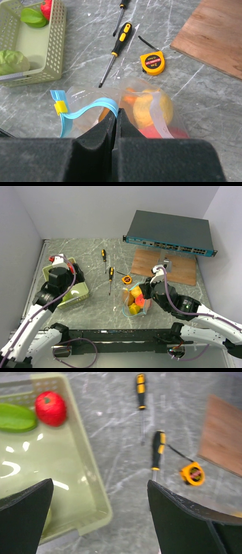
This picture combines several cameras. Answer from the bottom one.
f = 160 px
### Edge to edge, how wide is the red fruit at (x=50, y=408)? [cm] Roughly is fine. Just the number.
6

